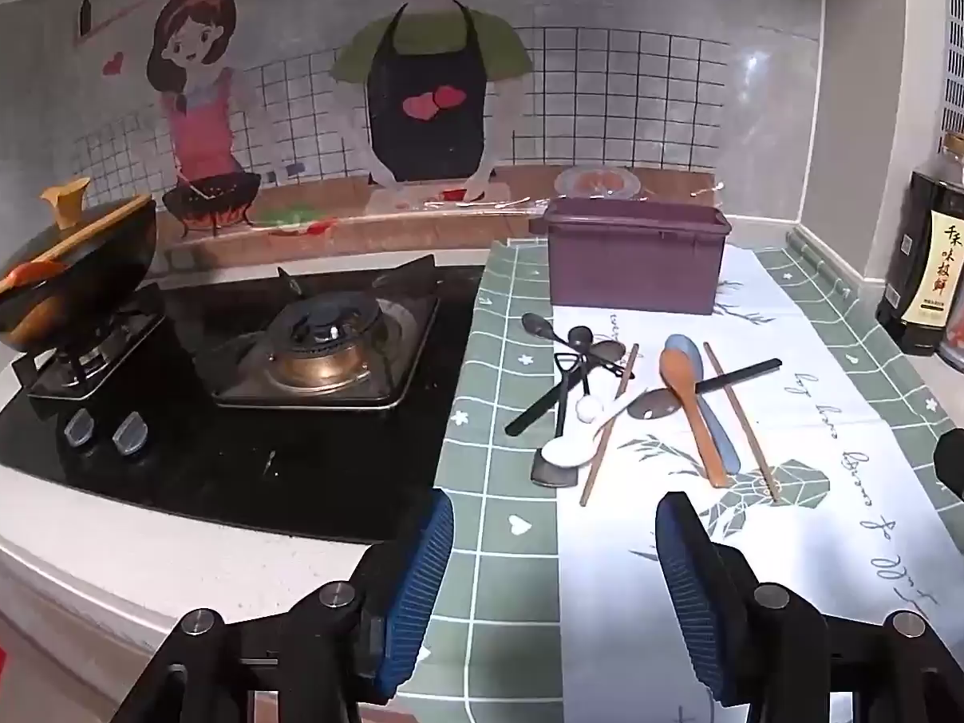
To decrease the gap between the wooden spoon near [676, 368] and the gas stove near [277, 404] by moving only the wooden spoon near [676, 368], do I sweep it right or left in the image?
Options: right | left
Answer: left
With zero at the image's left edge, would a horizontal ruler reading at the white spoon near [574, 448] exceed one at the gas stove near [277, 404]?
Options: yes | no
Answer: yes
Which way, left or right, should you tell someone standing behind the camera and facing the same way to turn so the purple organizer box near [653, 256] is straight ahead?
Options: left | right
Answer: right
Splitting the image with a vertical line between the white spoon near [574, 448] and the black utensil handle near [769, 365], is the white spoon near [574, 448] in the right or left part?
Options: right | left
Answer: left
